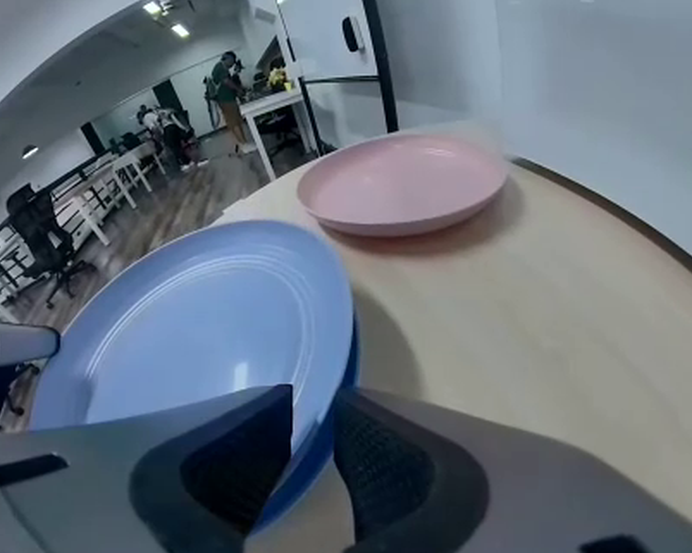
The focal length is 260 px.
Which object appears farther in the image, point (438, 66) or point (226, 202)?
point (226, 202)

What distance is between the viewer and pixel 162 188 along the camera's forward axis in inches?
133.67

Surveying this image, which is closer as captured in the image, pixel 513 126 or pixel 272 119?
pixel 513 126

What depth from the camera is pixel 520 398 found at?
0.445 feet

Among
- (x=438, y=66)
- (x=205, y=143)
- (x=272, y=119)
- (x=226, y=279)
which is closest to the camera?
(x=226, y=279)

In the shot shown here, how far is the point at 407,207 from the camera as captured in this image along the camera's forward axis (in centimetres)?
29.2

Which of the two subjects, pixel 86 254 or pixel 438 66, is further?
pixel 86 254

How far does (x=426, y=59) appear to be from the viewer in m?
0.831

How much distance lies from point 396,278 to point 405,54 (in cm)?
120.6

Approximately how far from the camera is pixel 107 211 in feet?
10.567

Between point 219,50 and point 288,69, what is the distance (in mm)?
4101

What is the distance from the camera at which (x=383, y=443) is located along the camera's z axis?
0.076 m

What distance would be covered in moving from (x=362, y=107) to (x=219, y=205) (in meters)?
1.596

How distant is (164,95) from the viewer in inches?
141.00

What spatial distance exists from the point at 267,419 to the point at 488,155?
0.347 meters

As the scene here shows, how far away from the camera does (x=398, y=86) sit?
1.094 metres

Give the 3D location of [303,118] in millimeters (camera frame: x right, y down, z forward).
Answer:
(-424, -1714, 2493)

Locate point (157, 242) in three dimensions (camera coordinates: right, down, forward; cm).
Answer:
(-176.7, -31.4, 204.9)

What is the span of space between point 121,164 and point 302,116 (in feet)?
10.137

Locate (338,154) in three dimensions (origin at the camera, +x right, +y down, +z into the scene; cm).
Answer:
(-0.9, -19.0, 37.9)

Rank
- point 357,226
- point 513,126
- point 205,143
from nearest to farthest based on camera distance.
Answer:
point 357,226 → point 513,126 → point 205,143

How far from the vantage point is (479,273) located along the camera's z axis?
0.208 metres

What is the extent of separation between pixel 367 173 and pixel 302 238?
0.796ft
